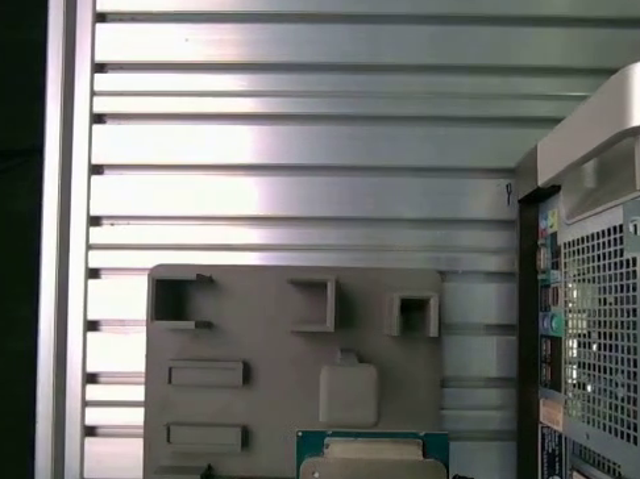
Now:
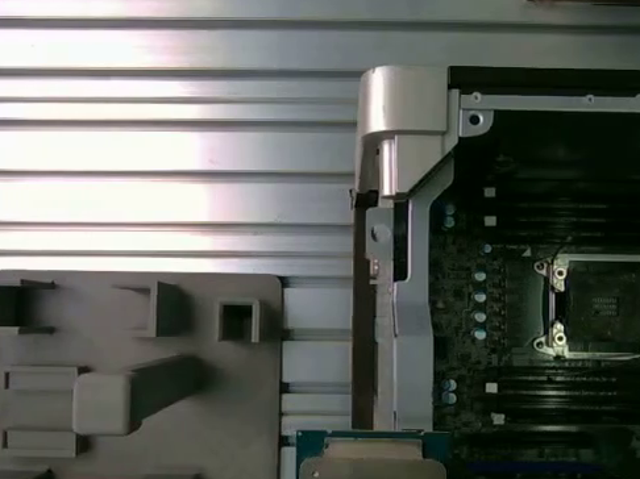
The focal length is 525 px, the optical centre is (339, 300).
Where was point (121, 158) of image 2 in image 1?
[277, 152]
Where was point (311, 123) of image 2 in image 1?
[467, 118]
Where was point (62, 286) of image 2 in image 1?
[219, 280]
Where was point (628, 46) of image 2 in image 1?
out of view
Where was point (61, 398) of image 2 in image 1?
[225, 393]
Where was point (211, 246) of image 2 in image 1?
[368, 241]
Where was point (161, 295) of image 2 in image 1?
[336, 289]
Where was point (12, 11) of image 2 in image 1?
[165, 5]
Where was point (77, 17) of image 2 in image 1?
[229, 11]
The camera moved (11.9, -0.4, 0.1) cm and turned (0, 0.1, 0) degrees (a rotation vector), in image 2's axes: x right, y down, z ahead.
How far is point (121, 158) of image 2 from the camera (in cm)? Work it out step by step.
Same point in image 1: (277, 152)
Lens distortion: small
Without the rotation = (277, 152) rotated by (0, -0.1, 0) degrees = (276, 152)
Disparity in x = 276 - 121 = 155 px
Pixels from centre = 276 - 339 = -63 px
Depth = (focal length * move right - pixels from centre * move ahead) / disparity = (525 * 11.9 - (-63) * 0.1) / 155 = (6247.5 - (-6.3)) / 155 = 6253.8 / 155 = 40.3 cm
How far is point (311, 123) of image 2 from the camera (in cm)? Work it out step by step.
Same point in image 1: (467, 118)
Lens distortion: small
Without the rotation = (467, 118) rotated by (0, -0.1, 0) degrees = (466, 118)
Disparity in x = 466 - 311 = 155 px
Pixels from centre = 466 - 339 = 127 px
Depth = (focal length * move right - pixels from centre * move ahead) / disparity = (525 * 11.9 - 127 * 0.1) / 155 = (6247.5 - 12.7) / 155 = 6234.8 / 155 = 40.2 cm
